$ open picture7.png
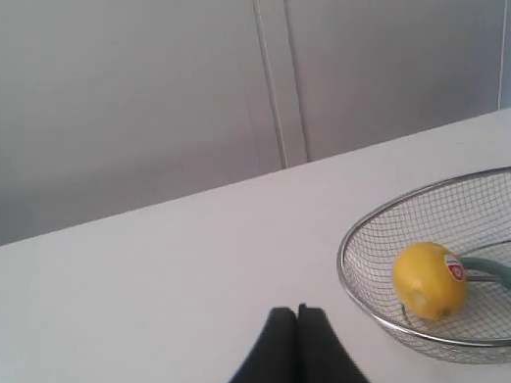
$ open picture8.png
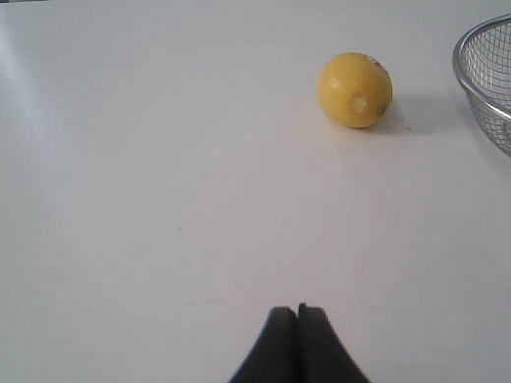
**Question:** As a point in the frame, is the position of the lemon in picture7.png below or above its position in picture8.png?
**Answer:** Below.

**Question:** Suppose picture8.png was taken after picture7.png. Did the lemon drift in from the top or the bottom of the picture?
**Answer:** The bottom.

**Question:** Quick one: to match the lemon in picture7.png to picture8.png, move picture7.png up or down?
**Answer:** Up.

